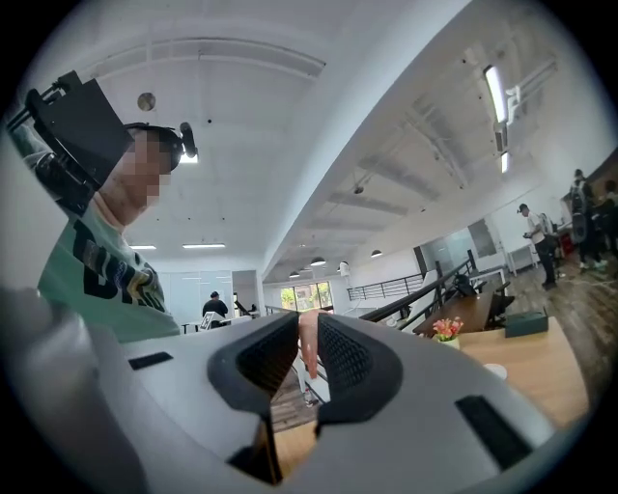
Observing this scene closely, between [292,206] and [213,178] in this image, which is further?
[213,178]

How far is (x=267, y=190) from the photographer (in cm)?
340.2

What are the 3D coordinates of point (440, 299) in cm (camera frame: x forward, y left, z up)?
(148.8, -176.9, -74.5)

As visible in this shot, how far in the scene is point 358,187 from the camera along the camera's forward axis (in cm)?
260.3

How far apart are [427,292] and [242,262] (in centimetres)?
528.3

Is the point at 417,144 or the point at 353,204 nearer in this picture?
the point at 417,144

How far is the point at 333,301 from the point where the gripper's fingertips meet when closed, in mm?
8865

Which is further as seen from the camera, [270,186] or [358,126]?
[270,186]

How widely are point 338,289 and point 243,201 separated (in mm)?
7260

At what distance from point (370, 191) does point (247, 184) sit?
3.469m

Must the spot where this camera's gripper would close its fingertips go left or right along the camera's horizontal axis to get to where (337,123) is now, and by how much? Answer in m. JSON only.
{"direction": "right", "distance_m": 0.241}

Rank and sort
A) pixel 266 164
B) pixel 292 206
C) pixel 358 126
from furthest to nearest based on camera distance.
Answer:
pixel 266 164 → pixel 292 206 → pixel 358 126

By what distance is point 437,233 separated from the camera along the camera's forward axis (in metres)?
4.873

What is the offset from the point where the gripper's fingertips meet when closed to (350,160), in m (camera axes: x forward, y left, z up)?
(0.926, -0.329, 0.714)

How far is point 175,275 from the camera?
391.5 cm

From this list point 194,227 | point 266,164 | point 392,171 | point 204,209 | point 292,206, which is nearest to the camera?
point 292,206

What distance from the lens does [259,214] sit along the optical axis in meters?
4.368

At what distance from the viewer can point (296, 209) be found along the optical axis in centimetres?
181.9

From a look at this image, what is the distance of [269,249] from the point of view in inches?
148.88

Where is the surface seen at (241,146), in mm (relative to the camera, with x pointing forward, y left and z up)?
(2132, 1177, 1722)

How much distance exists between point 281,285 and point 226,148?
22.889 feet

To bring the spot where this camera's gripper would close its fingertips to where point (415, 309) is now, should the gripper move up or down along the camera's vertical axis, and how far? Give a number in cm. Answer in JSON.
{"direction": "down", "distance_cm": 173.1}

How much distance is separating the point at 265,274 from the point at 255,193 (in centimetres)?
290.9

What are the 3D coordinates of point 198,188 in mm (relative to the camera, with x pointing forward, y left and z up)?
(2777, 2568, 1294)

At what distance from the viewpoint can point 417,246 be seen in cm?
600.9

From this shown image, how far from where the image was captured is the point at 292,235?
7.557 ft

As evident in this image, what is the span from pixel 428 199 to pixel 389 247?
9.905 feet
